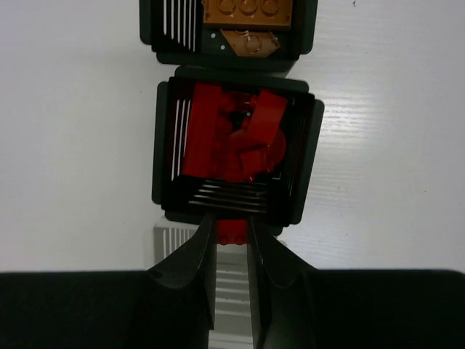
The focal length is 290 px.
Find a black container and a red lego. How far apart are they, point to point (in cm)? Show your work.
Black container: pixel (275, 196), depth ≈ 20.9 cm
Red lego: pixel (205, 101), depth ≈ 19.4 cm
Offset in the image plane ≈ 8.1 cm
Depth offset = 20.9 − 19.4 = 1.5 cm
Total distance = √(offset in the image plane² + depth offset²) = √(8.1² + 1.5²) = 8.2 cm
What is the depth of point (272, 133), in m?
0.188
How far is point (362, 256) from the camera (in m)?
0.272
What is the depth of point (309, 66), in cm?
23.4
